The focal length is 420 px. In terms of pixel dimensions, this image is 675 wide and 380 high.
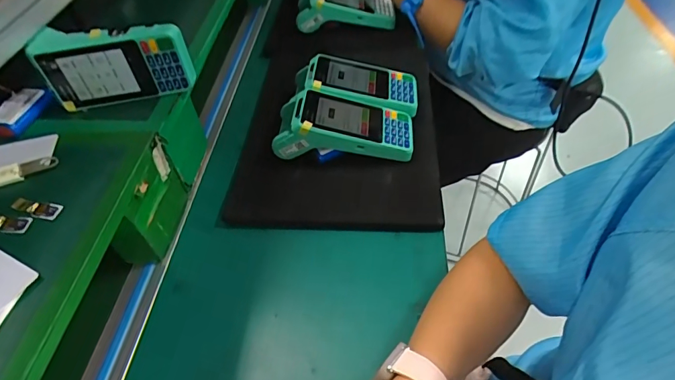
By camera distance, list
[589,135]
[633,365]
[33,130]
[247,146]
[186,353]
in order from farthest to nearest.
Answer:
[589,135], [247,146], [33,130], [186,353], [633,365]

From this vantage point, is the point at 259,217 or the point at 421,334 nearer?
the point at 421,334

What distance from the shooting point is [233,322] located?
15.62 inches

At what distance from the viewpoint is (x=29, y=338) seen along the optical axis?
0.292m

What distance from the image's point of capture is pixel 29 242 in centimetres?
34.8

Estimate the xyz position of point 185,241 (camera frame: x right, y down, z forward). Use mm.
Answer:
(-172, 58, 470)

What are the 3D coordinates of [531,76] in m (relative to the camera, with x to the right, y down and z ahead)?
(0.311, -0.183, 0.670)

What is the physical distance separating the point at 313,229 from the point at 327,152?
0.331 feet

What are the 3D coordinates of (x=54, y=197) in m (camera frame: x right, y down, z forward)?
(-0.260, 0.006, 0.381)

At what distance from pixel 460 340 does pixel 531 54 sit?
0.472 meters

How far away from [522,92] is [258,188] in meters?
0.517

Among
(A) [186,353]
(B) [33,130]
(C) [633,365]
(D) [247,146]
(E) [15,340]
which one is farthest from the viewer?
(D) [247,146]

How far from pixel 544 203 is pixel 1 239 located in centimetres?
45.5

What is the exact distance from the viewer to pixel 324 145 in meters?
0.499

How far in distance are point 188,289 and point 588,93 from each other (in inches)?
30.60

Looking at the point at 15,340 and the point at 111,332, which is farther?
the point at 111,332

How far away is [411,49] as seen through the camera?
68.1cm

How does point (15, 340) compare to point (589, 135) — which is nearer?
point (15, 340)

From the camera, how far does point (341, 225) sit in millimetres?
462

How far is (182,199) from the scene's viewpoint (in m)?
0.491

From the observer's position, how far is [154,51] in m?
0.434

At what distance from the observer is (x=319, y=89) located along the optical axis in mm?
528

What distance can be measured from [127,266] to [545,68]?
0.666 metres
